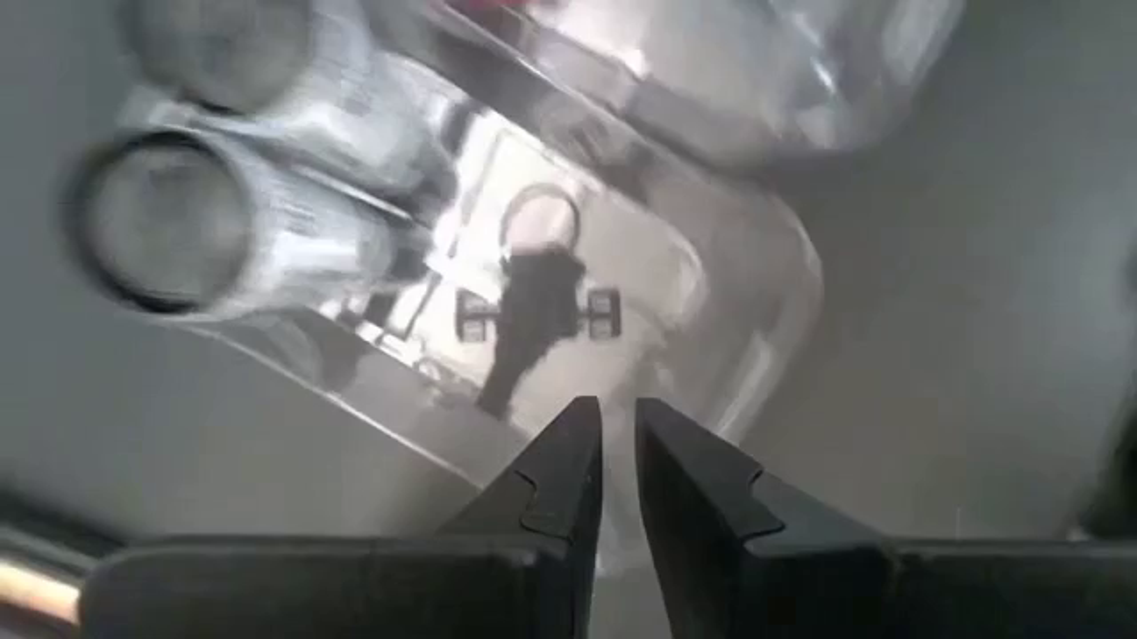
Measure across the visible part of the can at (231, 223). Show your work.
Real span ≈ 5.4 cm
Edge pixels: (231, 141), (231, 318)
Apparent span = 318 - 141 = 177 px
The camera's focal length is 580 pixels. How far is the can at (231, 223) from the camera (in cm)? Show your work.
Depth = focal length · real span / apparent span = 580 · 5.4 / 177 = 17.7 cm
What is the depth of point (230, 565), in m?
0.034
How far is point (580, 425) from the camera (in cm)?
9.1
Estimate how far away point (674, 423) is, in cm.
9.3
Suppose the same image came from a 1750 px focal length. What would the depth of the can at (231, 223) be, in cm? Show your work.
Depth = focal length · real span / apparent span = 1750 · 5.4 / 177 = 53.4 cm
